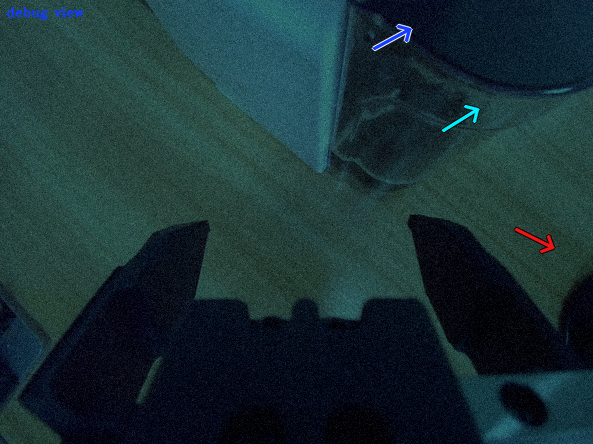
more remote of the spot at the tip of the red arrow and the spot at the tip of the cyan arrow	The spot at the tip of the red arrow
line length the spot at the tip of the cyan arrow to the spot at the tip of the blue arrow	3.1 centimetres
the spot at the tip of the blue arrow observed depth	7.2 centimetres
